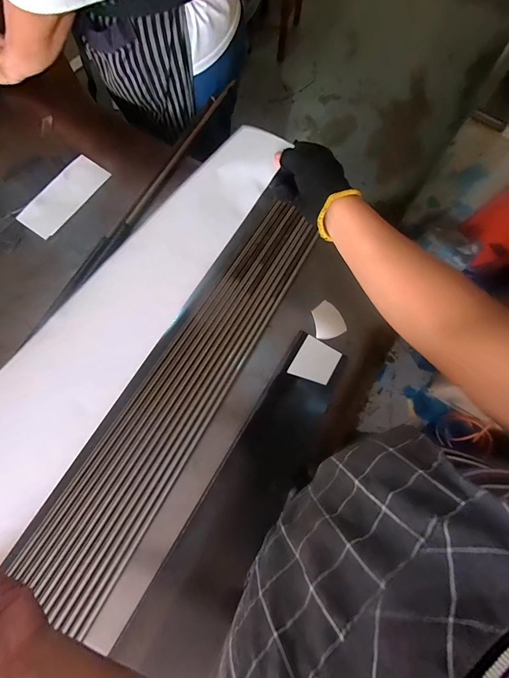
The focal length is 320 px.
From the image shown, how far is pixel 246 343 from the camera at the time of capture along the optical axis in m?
0.54

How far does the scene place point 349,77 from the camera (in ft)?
5.45

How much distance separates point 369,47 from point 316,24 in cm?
29.1

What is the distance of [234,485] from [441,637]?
362mm

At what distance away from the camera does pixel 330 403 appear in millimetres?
511

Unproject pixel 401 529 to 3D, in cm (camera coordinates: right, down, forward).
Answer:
(9.7, 12.5, 20.9)

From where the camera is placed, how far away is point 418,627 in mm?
168

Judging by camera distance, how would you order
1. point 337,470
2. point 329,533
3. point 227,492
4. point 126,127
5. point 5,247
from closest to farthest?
1. point 329,533
2. point 337,470
3. point 227,492
4. point 5,247
5. point 126,127

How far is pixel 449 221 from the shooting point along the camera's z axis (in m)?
1.29

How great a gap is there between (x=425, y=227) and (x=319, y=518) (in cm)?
142.3

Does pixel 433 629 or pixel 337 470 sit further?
pixel 337 470

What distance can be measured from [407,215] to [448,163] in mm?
255

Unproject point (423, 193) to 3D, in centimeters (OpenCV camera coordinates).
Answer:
(68.2, -58.8, 128.3)

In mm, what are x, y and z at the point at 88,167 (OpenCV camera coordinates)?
(-311, -322, 597)

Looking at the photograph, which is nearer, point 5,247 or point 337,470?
point 337,470

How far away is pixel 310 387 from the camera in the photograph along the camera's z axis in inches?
20.43

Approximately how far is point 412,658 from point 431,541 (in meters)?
0.06

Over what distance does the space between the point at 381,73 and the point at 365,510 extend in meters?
2.05

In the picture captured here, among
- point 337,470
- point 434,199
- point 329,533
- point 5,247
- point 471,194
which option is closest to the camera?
point 329,533

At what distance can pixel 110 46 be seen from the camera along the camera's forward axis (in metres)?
0.55

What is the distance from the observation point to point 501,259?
1.28 meters

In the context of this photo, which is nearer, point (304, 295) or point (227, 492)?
point (227, 492)

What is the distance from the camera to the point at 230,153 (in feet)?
1.43
